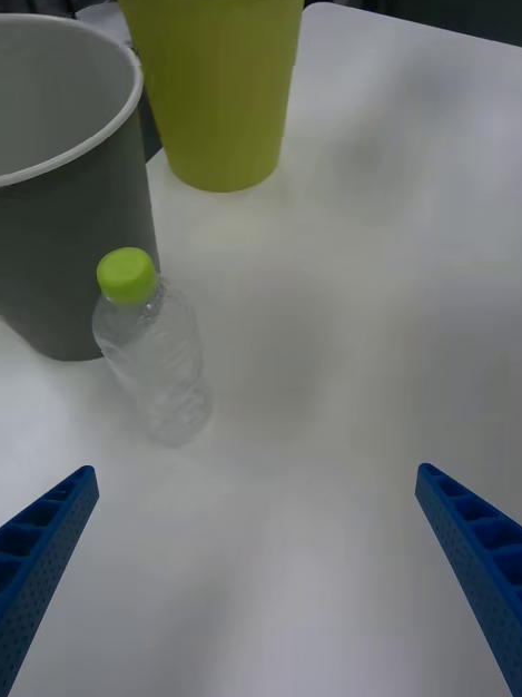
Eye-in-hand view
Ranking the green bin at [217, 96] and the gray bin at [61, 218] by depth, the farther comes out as the green bin.
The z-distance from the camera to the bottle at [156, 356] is 0.27m.
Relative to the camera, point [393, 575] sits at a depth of 0.34m.
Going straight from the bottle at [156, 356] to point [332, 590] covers 0.23m.
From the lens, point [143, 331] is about 0.26m away.
